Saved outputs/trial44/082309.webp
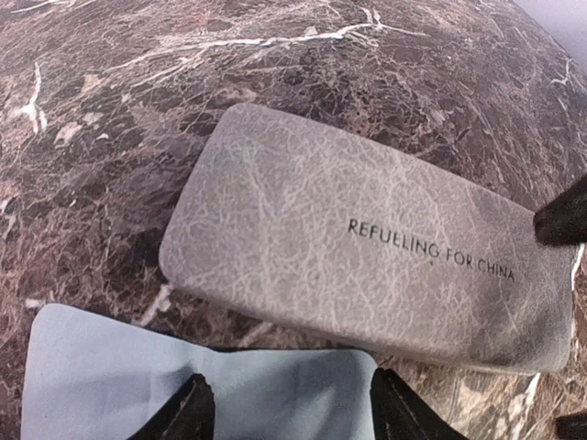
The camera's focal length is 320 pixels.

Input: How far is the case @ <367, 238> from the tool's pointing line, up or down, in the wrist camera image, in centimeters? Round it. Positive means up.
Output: 5
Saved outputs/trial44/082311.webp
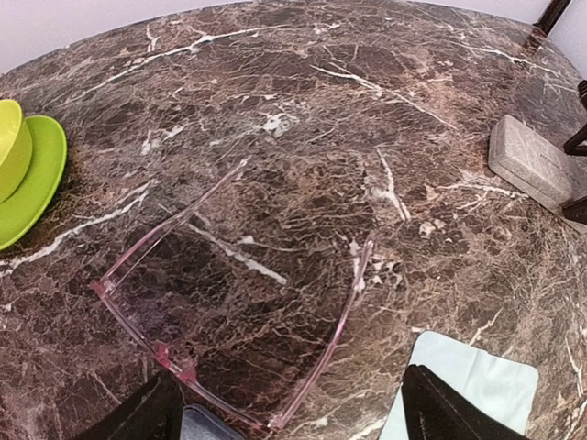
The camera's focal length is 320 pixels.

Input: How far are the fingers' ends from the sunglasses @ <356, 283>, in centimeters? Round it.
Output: 14
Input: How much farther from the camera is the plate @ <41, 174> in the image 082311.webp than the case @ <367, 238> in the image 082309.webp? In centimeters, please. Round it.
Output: 14
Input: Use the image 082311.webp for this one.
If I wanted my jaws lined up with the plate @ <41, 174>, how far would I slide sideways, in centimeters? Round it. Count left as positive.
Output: 23
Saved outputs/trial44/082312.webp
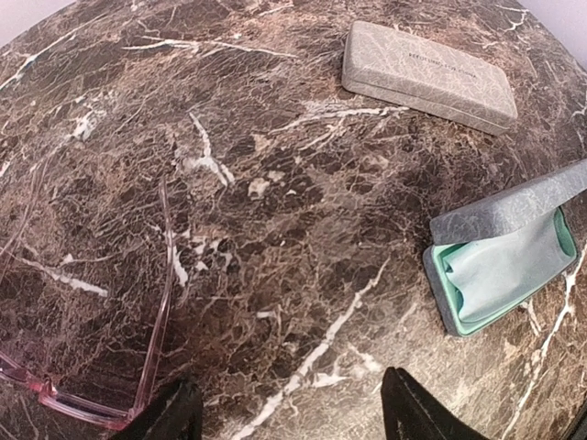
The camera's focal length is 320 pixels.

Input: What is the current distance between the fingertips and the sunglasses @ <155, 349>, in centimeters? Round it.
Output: 12
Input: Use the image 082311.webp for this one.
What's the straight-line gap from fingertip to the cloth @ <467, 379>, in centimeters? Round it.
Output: 18
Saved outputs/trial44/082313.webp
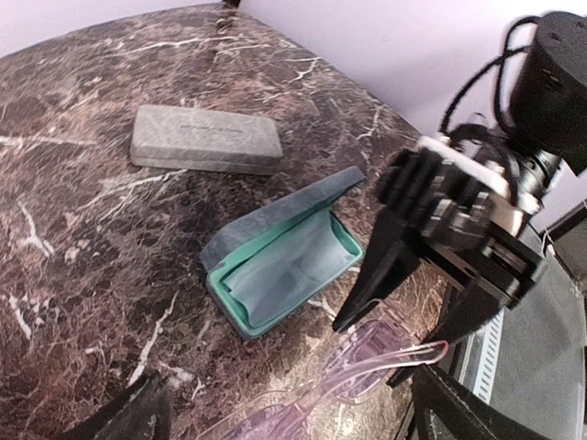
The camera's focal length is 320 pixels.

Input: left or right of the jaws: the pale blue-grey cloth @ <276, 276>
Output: left
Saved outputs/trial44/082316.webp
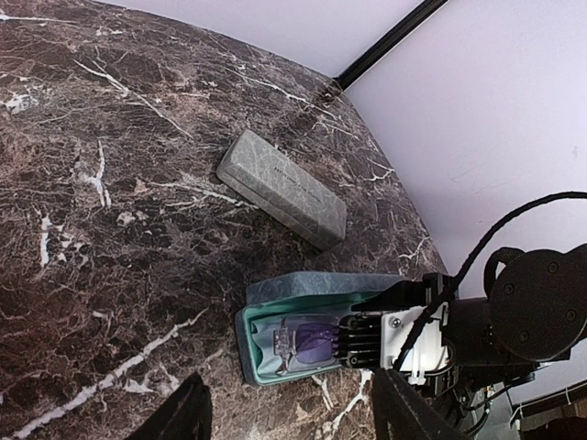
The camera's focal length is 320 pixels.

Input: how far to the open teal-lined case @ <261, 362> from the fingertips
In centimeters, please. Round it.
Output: 16
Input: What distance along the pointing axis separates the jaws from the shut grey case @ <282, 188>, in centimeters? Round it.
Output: 25
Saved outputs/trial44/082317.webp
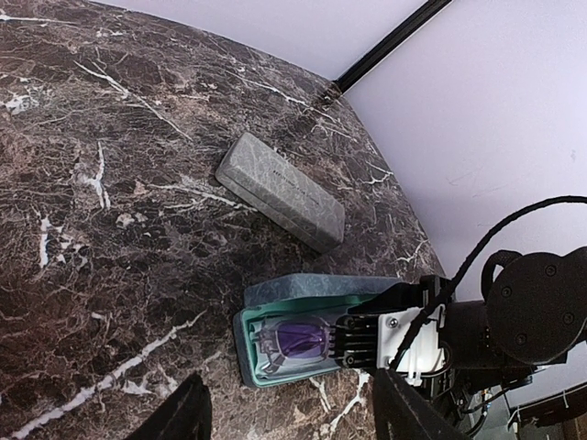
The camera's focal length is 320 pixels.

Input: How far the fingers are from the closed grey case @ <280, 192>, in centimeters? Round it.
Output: 25
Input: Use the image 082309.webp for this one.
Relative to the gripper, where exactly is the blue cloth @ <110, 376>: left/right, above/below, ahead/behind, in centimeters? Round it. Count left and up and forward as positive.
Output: 7, 0, 0
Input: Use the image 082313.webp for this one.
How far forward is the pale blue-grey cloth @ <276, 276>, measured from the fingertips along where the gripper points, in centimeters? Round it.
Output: 17
